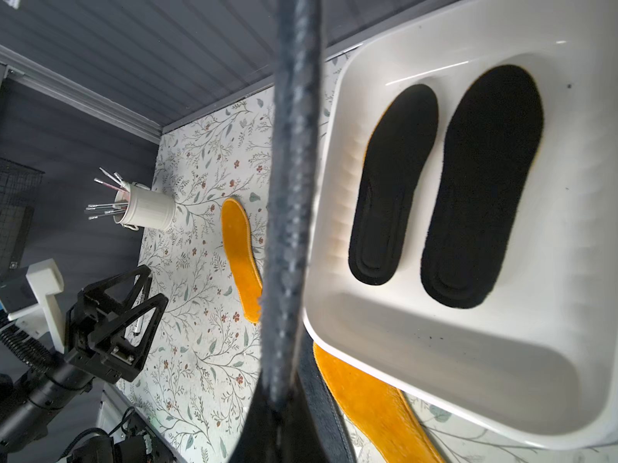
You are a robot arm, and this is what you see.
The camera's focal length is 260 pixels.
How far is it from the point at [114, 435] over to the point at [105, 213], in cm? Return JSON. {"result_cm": 53.0}
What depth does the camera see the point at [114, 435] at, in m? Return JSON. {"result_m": 0.620}
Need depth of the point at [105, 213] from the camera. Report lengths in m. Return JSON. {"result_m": 0.586}
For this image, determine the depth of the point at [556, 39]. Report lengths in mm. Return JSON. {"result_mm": 273}
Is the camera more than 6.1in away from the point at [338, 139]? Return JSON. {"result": true}
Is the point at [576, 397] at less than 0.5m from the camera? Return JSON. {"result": true}
